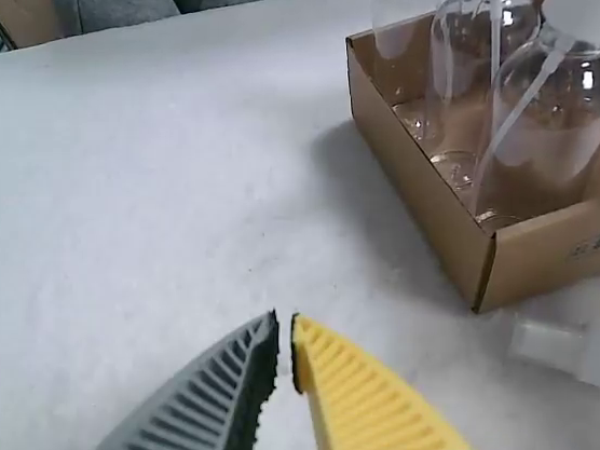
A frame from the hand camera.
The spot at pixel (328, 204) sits 0.259 m from the camera.
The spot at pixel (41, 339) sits 0.230 m from the camera.
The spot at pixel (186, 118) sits 0.326 m from the camera.
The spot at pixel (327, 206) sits 0.258 m from the camera.
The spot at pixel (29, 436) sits 0.200 m from the camera.
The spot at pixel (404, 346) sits 0.202 m from the camera.
